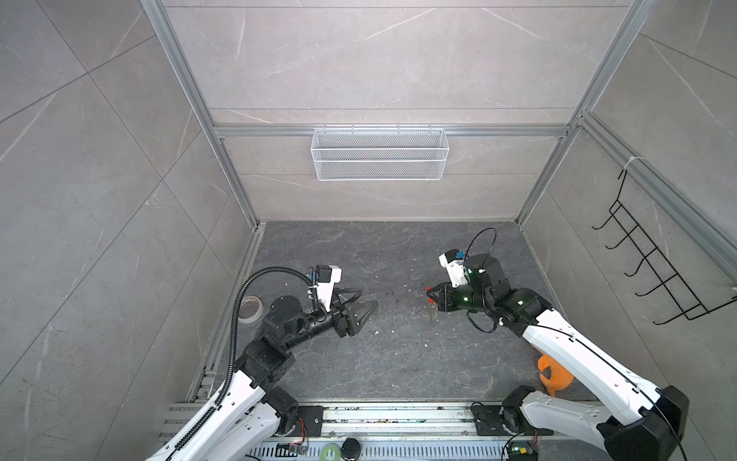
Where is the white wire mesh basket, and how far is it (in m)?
(415, 158), 0.897 m
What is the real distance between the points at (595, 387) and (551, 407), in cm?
17.7
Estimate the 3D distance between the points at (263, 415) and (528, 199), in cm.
118.4
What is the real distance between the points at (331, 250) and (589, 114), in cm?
97.9
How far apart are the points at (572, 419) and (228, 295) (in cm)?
107.6
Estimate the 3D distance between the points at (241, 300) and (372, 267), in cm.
62.8
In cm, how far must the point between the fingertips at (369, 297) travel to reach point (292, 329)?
19.2
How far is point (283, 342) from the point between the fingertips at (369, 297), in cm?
21.1
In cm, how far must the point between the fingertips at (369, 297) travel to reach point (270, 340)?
22.4
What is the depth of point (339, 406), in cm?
78.5
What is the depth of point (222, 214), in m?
1.023
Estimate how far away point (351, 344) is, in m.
0.887
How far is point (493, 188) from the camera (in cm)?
113.3
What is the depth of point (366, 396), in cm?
79.4
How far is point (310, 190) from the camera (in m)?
1.131
